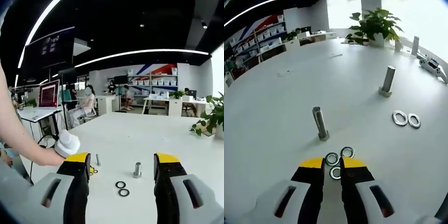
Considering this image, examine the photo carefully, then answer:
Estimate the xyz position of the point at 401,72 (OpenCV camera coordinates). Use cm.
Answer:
(24.6, -14.7, 28.9)

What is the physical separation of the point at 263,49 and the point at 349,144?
3.27 meters

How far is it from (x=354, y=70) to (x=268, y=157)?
0.31m

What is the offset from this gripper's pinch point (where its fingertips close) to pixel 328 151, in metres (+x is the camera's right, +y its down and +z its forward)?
(0.001, 0.000, 0.000)

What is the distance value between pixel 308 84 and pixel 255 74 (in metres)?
0.44

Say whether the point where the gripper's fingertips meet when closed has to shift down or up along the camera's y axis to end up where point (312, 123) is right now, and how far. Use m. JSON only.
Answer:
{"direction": "up", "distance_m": 0.034}

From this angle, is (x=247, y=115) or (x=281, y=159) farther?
(x=247, y=115)

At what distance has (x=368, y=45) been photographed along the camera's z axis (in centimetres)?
60.5

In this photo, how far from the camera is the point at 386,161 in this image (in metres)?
0.11

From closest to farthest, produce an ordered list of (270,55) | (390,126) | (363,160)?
(363,160) → (390,126) → (270,55)

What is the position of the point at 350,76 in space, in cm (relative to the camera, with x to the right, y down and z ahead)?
(4.0, -9.7, 25.5)

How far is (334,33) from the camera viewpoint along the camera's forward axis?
2.60 m

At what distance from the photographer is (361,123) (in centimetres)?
15.2

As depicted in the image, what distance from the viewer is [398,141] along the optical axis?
0.410 ft

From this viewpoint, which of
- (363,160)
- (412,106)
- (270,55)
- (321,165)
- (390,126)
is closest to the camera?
(321,165)

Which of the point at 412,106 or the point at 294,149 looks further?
the point at 412,106

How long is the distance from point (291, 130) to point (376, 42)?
779mm

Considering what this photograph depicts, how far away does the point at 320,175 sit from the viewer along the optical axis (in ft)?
0.24

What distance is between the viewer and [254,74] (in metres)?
0.40

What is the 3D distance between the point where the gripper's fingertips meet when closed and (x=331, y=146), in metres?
0.009

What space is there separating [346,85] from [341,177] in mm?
191

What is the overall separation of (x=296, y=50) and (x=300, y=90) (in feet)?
2.04

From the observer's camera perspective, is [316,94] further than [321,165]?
Yes

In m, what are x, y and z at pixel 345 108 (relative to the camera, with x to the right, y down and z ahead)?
(0.016, -0.005, 0.174)

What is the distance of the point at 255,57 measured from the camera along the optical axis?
260.4cm

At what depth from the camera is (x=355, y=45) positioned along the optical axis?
588mm

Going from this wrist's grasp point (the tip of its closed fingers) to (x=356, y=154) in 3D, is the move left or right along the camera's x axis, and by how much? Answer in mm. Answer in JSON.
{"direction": "right", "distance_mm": 37}
